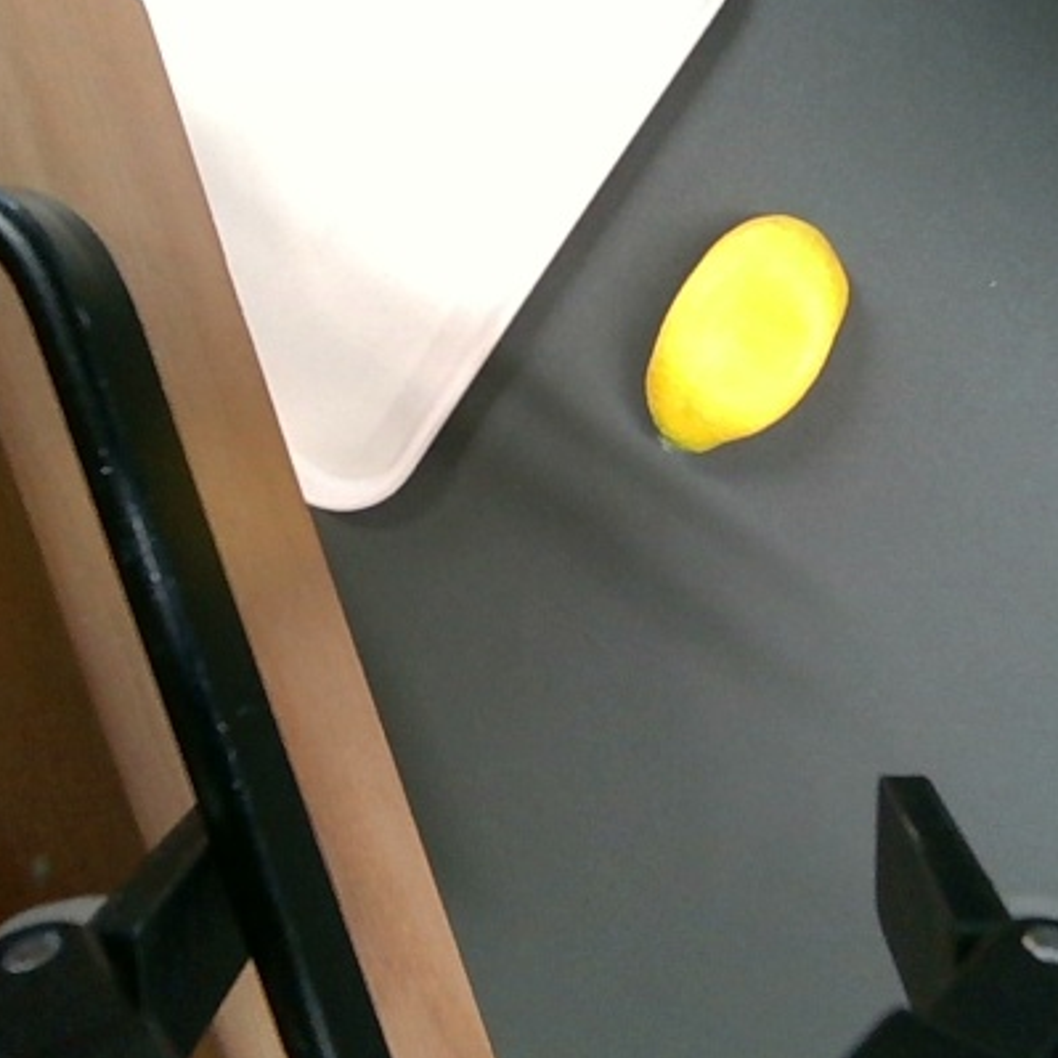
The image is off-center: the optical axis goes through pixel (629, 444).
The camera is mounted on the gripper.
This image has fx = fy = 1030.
<question>Give three numbers, x, y, z, in centimeters: the position of the yellow lemon relative to the camera, with axes x right, y down, z forward.</question>
<answer>(4.0, -3.9, 33.4)</answer>
